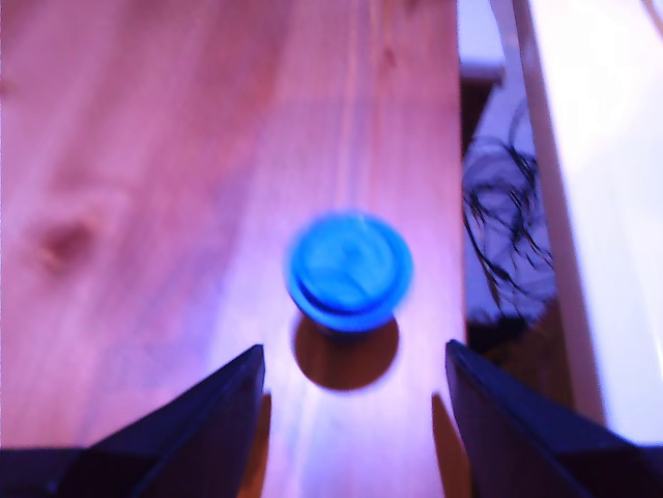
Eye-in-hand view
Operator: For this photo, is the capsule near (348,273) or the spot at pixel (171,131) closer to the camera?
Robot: The capsule near (348,273).
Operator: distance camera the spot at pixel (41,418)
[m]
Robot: Approximately 0.147 m.
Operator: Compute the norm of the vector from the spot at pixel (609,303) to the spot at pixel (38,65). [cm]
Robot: Approximately 26.5 cm.
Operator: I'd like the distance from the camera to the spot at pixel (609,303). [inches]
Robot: Approximately 6.2 in.
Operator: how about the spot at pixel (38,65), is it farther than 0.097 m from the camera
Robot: Yes.
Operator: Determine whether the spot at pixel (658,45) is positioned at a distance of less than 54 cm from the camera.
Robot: Yes.
